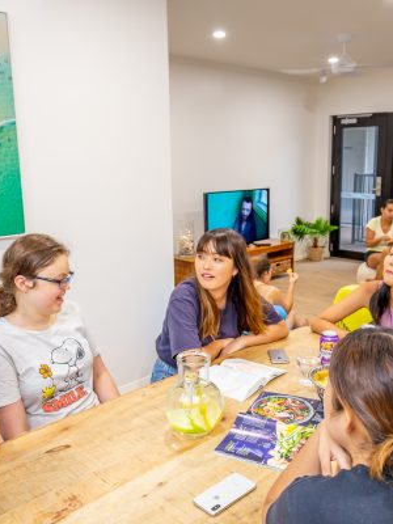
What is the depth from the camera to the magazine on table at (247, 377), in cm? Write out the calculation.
Edge pixels: (208, 374), (286, 371)
True size across the line of sight ≈ 24.7 cm
Size in the image = √((286 - 208)² + (374 - 371)²) = 78 px
Focal length ≈ 520 px
Depth = focal length × true size / size in the image = 520 × 24.7 / 78 = 164.7 cm
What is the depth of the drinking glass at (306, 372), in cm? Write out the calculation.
Edge pixels: (307, 356), (307, 385)
True size across the line of sight ≈ 9.8 cm
Size in the image = 385 - 356 = 29 px
Depth = focal length × true size / size in the image = 520 × 9.8 / 29 = 175.7 cm
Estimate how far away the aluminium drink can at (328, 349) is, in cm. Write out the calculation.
Edge pixels: (335, 331), (321, 364)
True size across the line of sight ≈ 11.9 cm
Size in the image = √((335 - 321)² + (364 - 331)²) = 36 px
Depth = focal length × true size / size in the image = 520 × 11.9 / 36 = 171.9 cm
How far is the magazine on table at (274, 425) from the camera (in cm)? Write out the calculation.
Edge pixels: (215, 451), (321, 402)
True size across the line of sight ≈ 29.9 cm
Size in the image = √((321 - 215)² + (451 - 402)²) = 117 px
Depth = focal length × true size / size in the image = 520 × 29.9 / 117 = 132.9 cm
